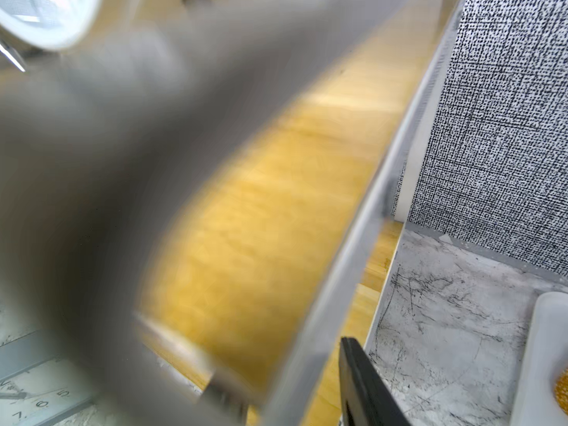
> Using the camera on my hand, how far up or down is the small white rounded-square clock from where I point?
down: 0.200 metres
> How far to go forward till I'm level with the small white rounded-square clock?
0.103 metres
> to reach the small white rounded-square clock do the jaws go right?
nope
